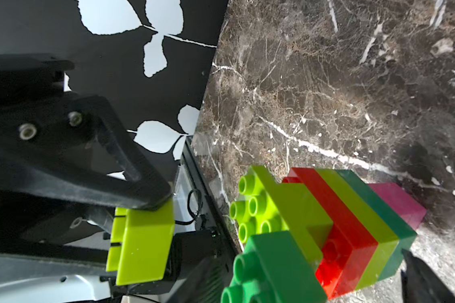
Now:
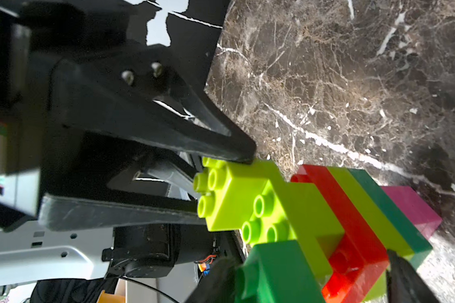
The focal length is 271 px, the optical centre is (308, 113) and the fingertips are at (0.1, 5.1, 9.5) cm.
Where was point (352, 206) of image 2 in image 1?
[339, 201]
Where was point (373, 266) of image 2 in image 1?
[360, 251]
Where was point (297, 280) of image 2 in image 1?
[290, 263]
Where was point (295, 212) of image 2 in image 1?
[287, 207]
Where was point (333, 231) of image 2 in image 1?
[322, 223]
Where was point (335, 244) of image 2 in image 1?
[326, 235]
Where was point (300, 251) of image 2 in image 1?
[293, 239]
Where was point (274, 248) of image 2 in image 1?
[268, 237]
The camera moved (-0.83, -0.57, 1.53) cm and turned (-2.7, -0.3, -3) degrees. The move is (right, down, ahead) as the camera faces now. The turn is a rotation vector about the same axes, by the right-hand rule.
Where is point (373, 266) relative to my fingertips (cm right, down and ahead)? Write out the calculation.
In image 1: (360, 251)
Lens distortion: small
With the camera's turn undone = (360, 251) rotated by (2.7, 0.3, 3) degrees = (353, 238)
Shift in y = 238 − 266 = -28 px
Pixels from centre = 238 − 113 = 125 px
Depth = (focal length × move down − pixels from centre × move ahead) / shift = (271 × (-0.57) − 125 × 1.53) / (-28) = (-154.47 − 191.25) / (-28) = -345.72 / (-28) = 12.3 cm
Right of the camera ≈ 2.9 cm
Down from the camera ≈ 6.5 cm
From the fingertips = (right, down, depth) − fingertips = (2.9, 6.5, 12.3) − (0.1, 5.1, 9.5) = (2.8, 1.4, 2.8) cm
Between the fingers? no
